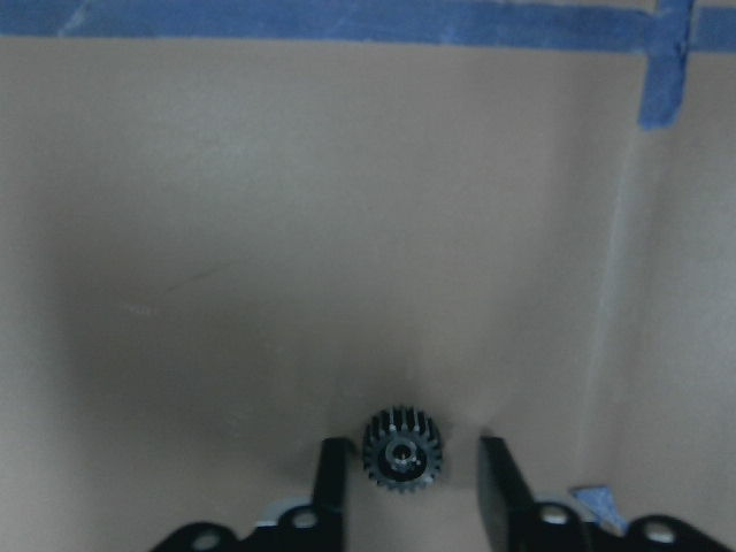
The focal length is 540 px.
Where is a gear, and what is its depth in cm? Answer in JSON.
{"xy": [403, 447], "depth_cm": 15.6}
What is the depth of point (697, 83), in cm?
13.2
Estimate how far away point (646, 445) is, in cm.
16.6
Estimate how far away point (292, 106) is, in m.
0.13
